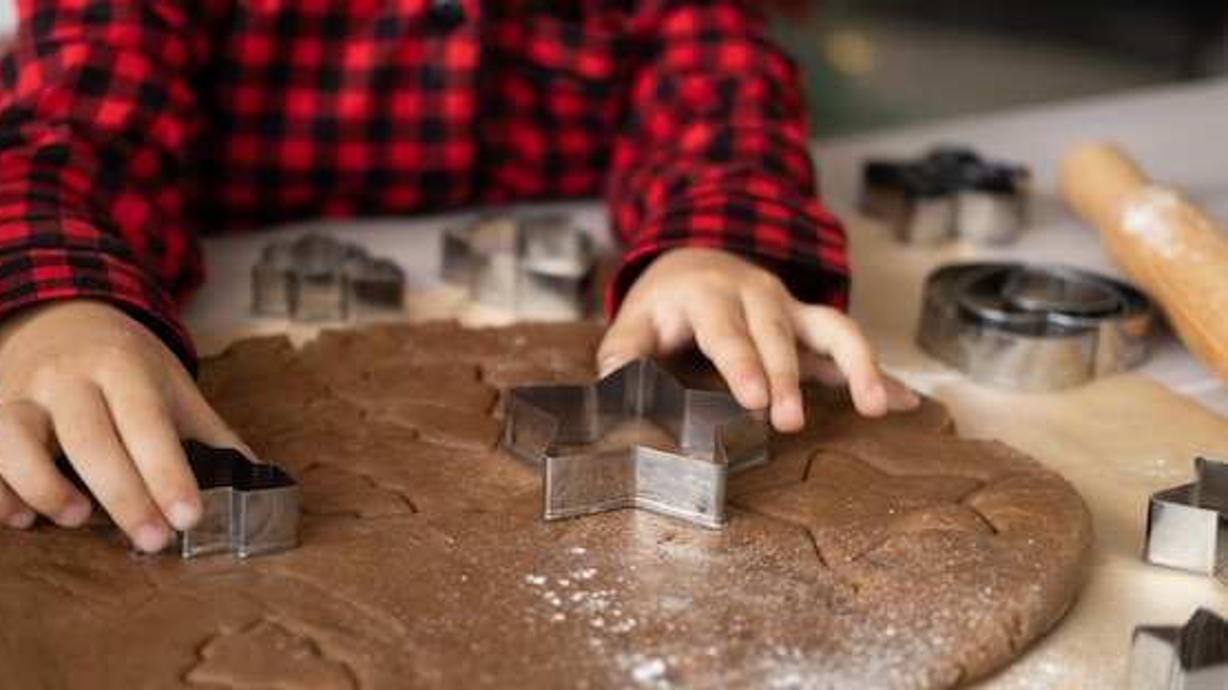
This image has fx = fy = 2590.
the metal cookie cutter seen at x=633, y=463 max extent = 3.3 inches
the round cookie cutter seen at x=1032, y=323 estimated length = 3.3 inches
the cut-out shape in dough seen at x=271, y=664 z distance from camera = 28.1 inches
